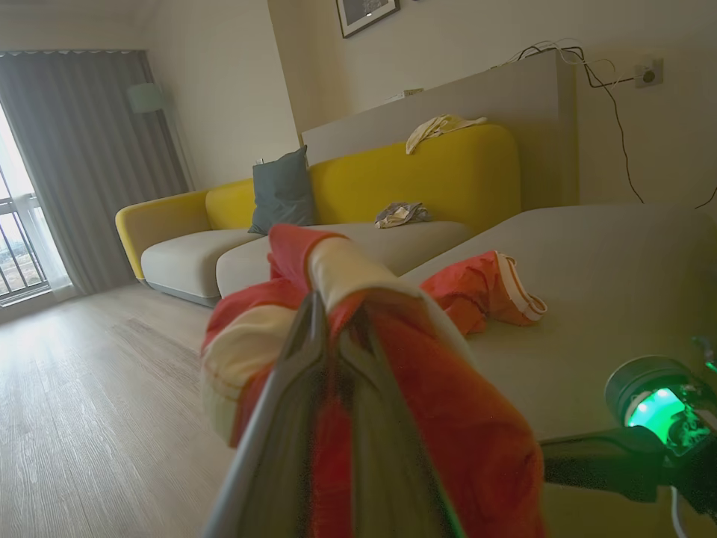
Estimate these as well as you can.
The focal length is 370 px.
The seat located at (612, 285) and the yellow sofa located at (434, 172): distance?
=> 0.88 meters
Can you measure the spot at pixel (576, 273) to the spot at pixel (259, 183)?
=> 1.68 meters
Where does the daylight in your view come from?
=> The window on the left
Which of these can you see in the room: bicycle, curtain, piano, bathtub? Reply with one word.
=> Curtain
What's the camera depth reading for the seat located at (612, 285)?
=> 0.62 meters
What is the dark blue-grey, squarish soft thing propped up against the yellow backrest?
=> A cushion
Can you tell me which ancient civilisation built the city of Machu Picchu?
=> Machu Picchu was built by the Inca.
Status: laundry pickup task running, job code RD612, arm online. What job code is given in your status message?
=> The job code is RD612.
